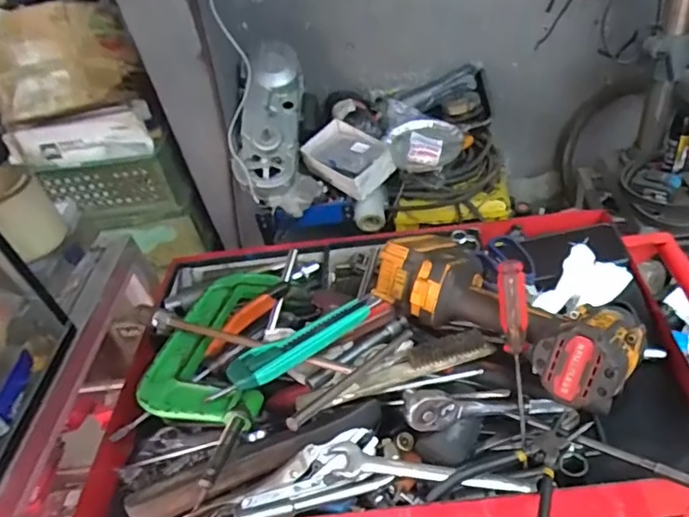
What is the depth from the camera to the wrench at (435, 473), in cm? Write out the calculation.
Edges: (337, 466), (533, 488)
True size across the view ≈ 18.1 cm
Apparent size = √((533 - 337)² + (488 - 466)²) = 197 px
Focal length ≈ 550 px
Distance from the camera = focal length · true size / apparent size = 550 · 18.1 / 197 = 50.5 cm
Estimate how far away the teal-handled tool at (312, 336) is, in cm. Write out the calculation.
Edges: (227, 378), (379, 302)
True size across the view ≈ 15.8 cm
Apparent size = √((379 - 227)² + (378 - 302)²) = 170 px
Distance from the camera = focal length · true size / apparent size = 550 · 15.8 / 170 = 51.1 cm
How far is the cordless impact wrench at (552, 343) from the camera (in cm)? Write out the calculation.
Edges: (379, 257), (637, 367)
True size across the view ≈ 28.0 cm
Apparent size = √((637 - 379)² + (367 - 257)²) = 280 px
Distance from the camera = focal length · true size / apparent size = 550 · 28.0 / 280 = 55.0 cm
